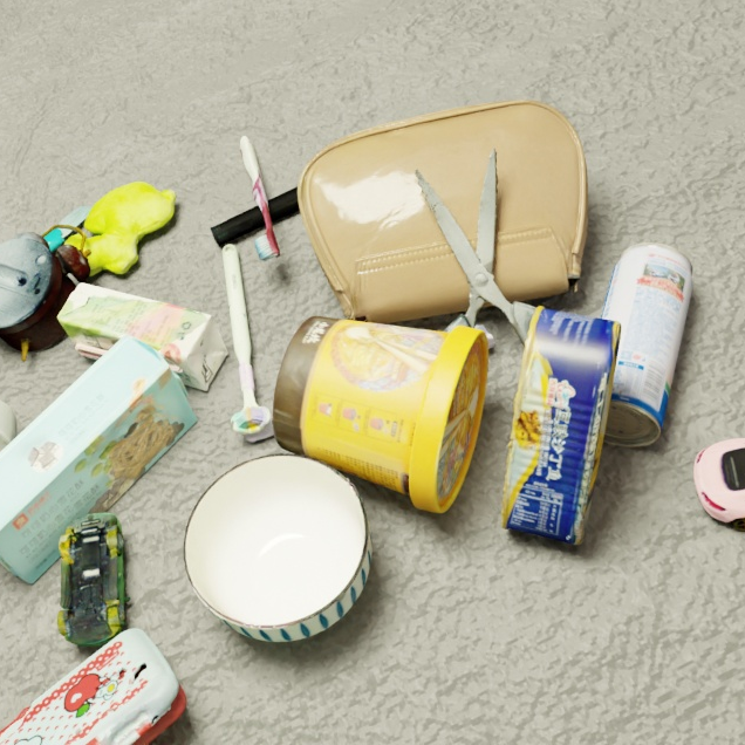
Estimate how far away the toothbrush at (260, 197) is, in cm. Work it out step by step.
Opposite edges: (242, 135), (270, 258)
Actual size across the line of sight ≈ 10.4 cm
Size in pixels = √((270 - 242)² + (258 - 135)²) = 126 px
Focal length ≈ 1070 px
Distance from the camera = focal length · actual size / size in pixels = 1070 · 10.4 / 126 = 88.3 cm
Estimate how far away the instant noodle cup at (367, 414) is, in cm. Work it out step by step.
Opposite edges: (273, 410), (484, 410)
Actual size across the line of sight ≈ 13.7 cm
Size in pixels = 484 - 273 = 211 px
Distance from the camera = focal length · actual size / size in pixels = 1070 · 13.7 / 211 = 69.5 cm
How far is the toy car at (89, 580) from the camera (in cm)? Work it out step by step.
Opposite edges: (94, 513), (94, 647)
Actual size across the line of sight ≈ 9.0 cm
Size in pixels = 647 - 513 = 134 px
Distance from the camera = focal length · actual size / size in pixels = 1070 · 9.0 / 134 = 71.9 cm
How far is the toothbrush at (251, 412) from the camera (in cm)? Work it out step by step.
Opposite edges: (236, 245), (254, 442)
Actual size across the line of sight ≈ 15.0 cm
Size in pixels = √((254 - 236)² + (442 - 245)²) = 198 px
Distance from the camera = focal length · actual size / size in pixels = 1070 · 15.0 / 198 = 81.1 cm
